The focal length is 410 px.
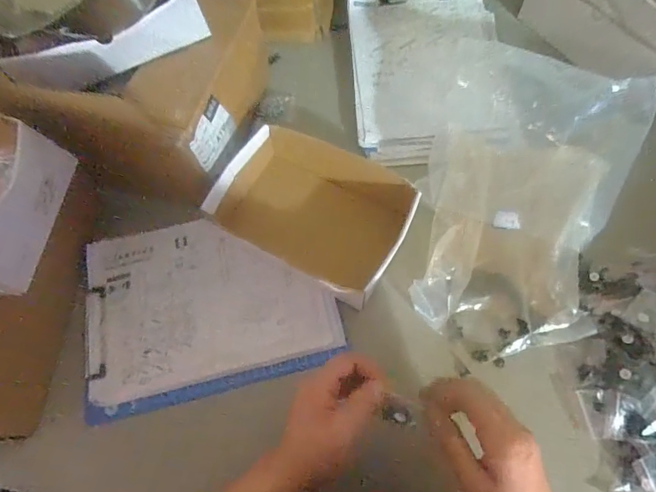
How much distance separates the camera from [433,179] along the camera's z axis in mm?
522

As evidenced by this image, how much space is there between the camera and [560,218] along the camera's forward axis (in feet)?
1.511

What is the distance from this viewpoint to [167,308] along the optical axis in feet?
1.693

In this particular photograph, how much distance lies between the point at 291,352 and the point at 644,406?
372 millimetres

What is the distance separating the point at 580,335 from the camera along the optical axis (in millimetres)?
452

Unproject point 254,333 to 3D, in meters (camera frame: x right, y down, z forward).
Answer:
(-0.089, 0.105, 0.496)

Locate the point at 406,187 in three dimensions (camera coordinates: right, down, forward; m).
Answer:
(0.098, -0.073, 0.512)

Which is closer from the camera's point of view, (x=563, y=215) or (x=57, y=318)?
(x=563, y=215)

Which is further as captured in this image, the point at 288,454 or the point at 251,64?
the point at 251,64

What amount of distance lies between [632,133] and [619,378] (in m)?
0.265

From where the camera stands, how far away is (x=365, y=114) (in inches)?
24.01

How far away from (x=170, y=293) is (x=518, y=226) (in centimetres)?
43.2

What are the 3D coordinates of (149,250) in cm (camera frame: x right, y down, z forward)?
(-23.8, 0.6, 54.8)

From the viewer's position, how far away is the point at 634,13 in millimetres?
550

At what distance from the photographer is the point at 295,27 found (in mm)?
662

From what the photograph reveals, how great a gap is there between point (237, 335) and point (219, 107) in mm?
283

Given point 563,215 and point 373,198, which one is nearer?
point 563,215

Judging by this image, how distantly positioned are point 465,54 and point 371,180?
0.703 ft

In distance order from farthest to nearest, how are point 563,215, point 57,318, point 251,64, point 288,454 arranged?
point 251,64
point 57,318
point 563,215
point 288,454

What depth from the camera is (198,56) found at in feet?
1.699

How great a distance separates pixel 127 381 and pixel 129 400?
2.2 centimetres

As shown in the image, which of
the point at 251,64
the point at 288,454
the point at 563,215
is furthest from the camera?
the point at 251,64

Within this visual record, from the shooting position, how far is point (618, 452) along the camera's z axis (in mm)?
426
